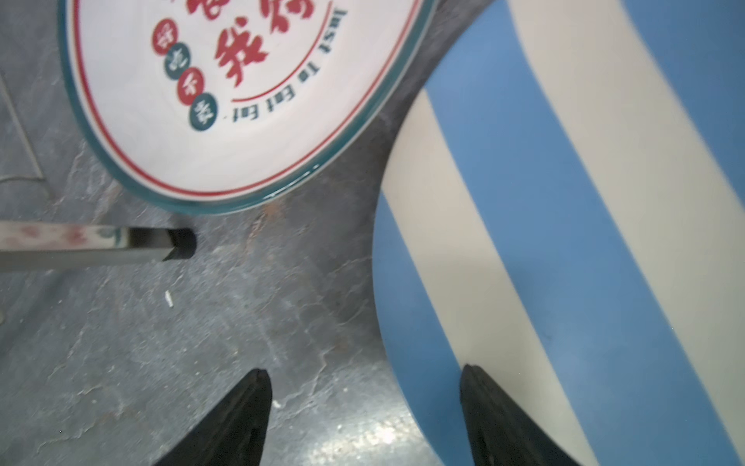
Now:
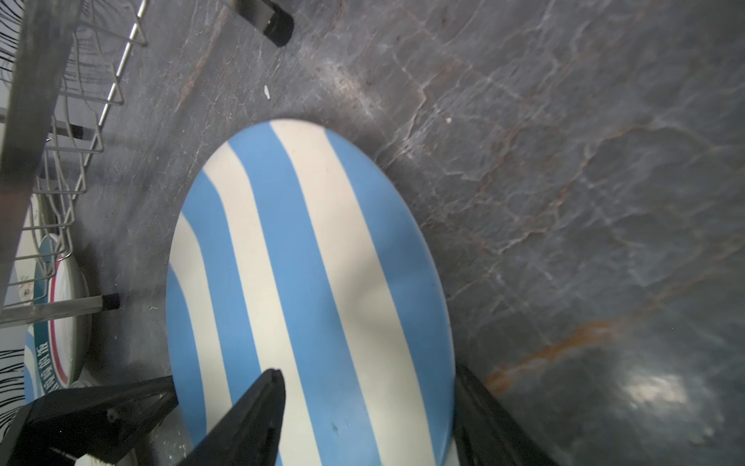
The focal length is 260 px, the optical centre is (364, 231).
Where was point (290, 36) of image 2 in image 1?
[194, 253]
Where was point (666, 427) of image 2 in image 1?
out of view
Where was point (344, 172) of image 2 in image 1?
hidden
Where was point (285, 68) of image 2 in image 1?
[189, 282]
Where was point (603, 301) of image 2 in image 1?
out of view
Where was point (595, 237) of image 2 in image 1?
out of view
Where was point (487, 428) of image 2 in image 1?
on the gripper
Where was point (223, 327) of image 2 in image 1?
out of view
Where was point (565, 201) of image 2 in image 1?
out of view
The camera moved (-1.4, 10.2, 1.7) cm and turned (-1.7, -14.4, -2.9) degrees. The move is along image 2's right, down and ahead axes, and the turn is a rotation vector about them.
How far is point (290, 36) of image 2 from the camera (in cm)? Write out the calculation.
In image 1: (194, 253)
Lens distortion: small, but non-square pixels can throw off triangulation
Depth by eye ≈ 14.0 cm
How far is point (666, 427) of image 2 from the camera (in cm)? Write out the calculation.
In image 1: out of view, so can't triangulate
Depth by eye ≈ 6.9 cm
